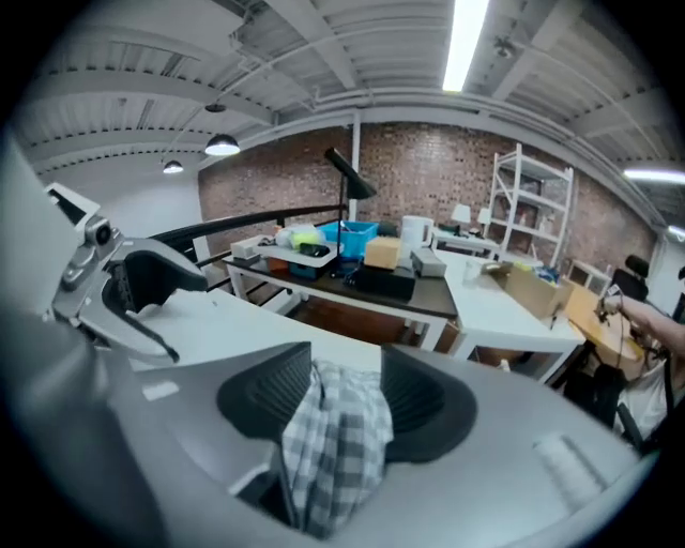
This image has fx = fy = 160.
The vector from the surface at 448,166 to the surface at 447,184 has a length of 27.4 centimetres.
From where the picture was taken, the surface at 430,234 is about 94.0 centimetres away.
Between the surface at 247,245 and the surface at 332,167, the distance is 236.6 centimetres.
